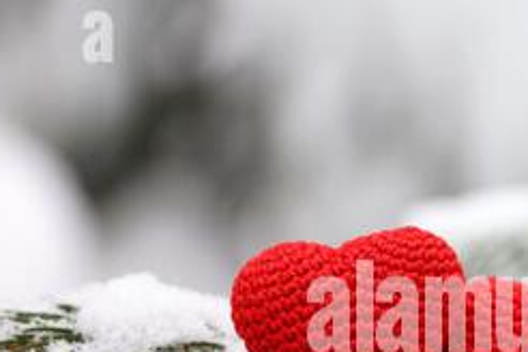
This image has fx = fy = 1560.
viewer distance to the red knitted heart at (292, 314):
35.8 cm
